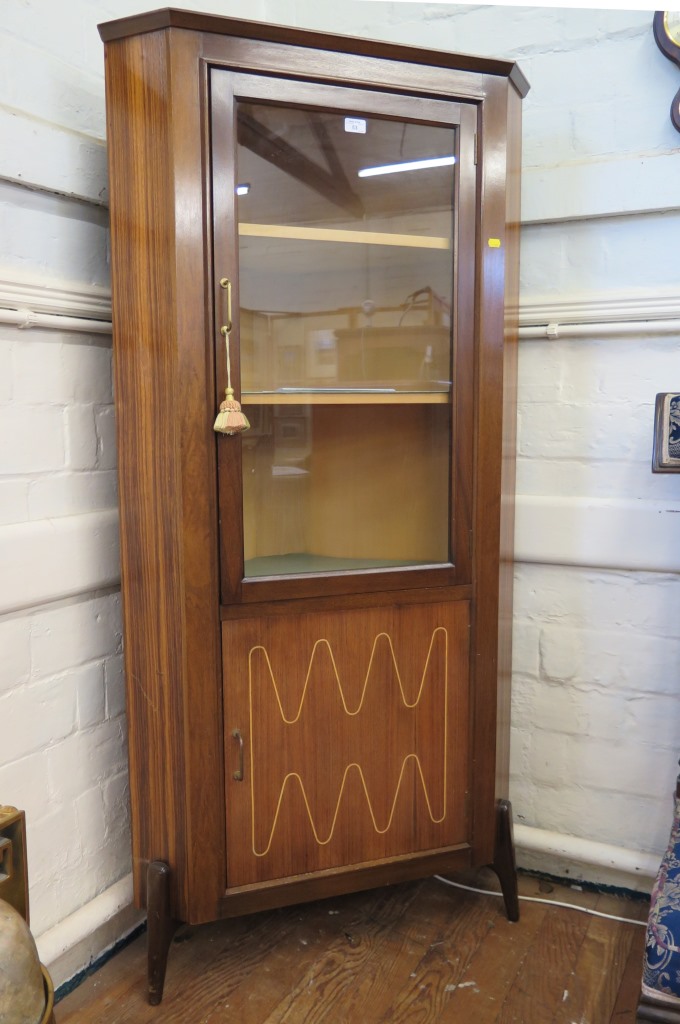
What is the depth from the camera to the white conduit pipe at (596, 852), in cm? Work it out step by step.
Edge pixels: (513, 835), (658, 868)
Real size parallel to the image plane ≈ 29.8 cm
Size in pixels = sqrt((658 - 513)^2 + (868 - 835)^2) = 149 px
Focal length ≈ 820 px
Depth = focal length * real size / size in pixels = 820 * 29.8 / 149 = 164.0 cm
